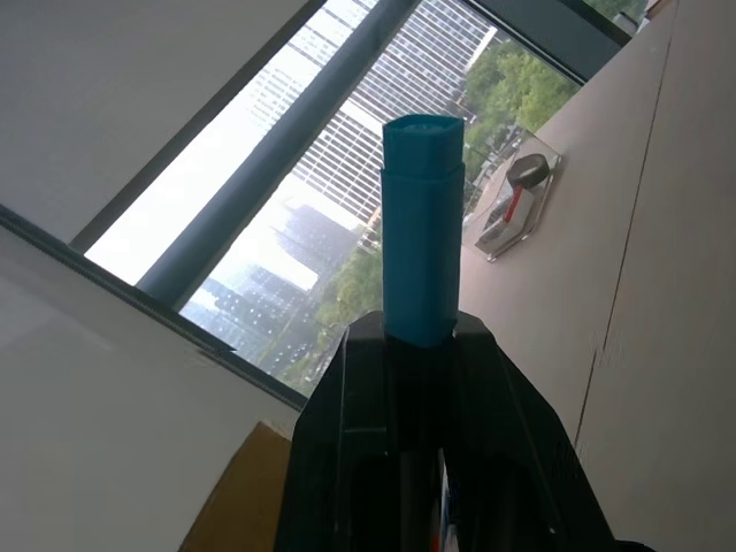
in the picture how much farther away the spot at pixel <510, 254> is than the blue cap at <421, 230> 0.495 m
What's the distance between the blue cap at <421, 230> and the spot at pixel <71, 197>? 0.972 m
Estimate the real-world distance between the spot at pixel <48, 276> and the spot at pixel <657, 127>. 0.917 m
